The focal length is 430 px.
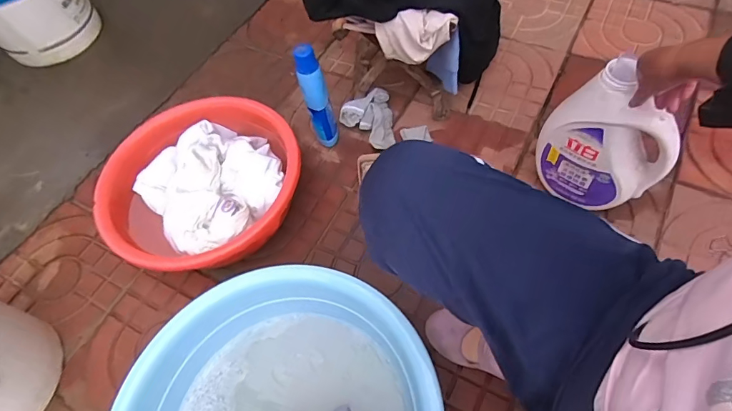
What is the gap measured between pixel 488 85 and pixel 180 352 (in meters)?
0.86

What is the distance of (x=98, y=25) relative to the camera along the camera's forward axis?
1.27 m

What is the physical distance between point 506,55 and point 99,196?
0.97 meters

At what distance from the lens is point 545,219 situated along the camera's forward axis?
0.41 m

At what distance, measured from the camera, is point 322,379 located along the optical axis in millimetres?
687

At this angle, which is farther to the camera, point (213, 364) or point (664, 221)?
point (664, 221)

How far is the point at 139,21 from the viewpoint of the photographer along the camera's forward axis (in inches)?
48.98

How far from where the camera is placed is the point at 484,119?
1001 mm

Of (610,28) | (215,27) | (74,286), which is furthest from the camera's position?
(215,27)

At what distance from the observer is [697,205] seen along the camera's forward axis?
824 millimetres

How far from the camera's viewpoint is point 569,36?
43.34 inches

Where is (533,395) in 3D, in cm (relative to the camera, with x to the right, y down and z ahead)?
(17.4, 19.7, 44.2)

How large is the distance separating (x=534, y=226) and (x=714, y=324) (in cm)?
17.5

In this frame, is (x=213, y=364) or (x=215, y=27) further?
(x=215, y=27)

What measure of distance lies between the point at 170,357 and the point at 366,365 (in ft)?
0.94

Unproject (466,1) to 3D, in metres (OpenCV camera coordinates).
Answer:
(0.192, -0.386, 0.812)

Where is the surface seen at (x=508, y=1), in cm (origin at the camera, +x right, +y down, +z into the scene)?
(40.1, -57.3, 119.3)

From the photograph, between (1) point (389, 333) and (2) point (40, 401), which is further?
(2) point (40, 401)

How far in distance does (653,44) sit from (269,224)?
3.384ft

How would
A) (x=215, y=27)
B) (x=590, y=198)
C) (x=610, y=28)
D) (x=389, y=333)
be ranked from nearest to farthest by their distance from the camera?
(x=389, y=333) < (x=590, y=198) < (x=610, y=28) < (x=215, y=27)

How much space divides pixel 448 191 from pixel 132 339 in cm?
70.2

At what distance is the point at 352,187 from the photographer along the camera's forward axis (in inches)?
37.58

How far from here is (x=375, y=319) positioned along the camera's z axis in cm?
66.5
